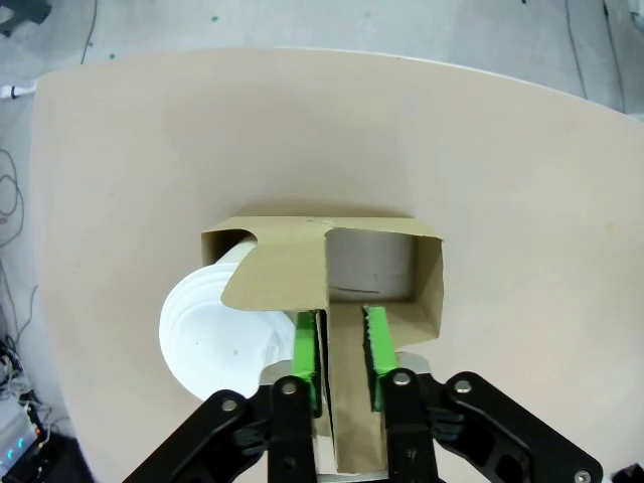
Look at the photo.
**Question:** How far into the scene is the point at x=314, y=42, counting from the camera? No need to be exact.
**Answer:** 43 inches

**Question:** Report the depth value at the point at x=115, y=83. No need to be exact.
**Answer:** 13 inches

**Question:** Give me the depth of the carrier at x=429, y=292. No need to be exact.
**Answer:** 12 inches

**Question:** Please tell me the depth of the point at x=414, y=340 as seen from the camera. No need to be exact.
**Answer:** 11 inches

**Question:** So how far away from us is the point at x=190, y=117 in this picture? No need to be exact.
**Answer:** 13 inches

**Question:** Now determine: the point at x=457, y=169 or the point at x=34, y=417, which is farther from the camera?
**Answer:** the point at x=34, y=417

